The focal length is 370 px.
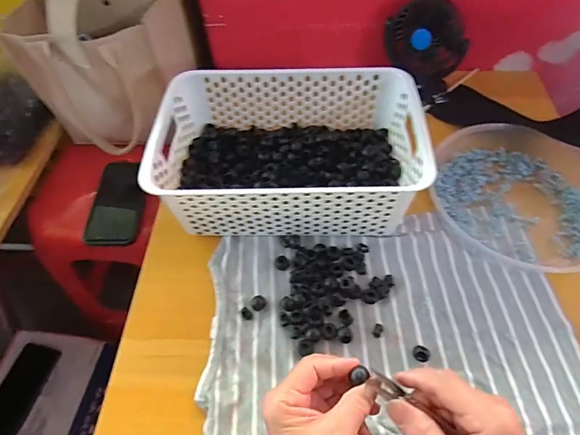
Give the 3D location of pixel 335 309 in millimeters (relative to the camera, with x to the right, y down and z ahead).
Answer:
(51, 103, 419)

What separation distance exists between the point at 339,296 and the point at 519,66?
1.766 ft

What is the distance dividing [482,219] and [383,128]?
7.11 inches

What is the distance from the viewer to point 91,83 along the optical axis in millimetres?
569

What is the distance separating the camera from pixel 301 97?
520mm

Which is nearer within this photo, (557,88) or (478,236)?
(478,236)

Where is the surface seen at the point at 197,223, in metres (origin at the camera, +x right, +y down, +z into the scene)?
(-0.111, 0.007, 0.448)

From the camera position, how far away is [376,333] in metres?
0.401

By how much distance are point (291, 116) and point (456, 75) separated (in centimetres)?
33.9

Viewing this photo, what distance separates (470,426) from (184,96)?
0.468 m

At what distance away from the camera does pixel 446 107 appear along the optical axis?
676mm

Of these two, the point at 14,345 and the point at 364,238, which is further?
the point at 14,345

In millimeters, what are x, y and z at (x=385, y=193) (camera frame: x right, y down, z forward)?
(98, -25, 387)

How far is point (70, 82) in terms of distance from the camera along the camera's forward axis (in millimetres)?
572

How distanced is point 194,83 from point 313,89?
160 millimetres

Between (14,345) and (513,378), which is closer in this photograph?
(513,378)

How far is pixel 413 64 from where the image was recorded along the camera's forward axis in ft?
1.967

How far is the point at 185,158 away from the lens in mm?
497

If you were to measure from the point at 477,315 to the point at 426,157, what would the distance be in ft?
0.606

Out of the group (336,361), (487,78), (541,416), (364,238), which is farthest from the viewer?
(487,78)

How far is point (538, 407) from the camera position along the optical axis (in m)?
0.364

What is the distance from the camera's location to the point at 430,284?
43.7 centimetres

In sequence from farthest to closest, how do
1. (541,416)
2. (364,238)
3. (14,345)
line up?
(14,345) → (364,238) → (541,416)
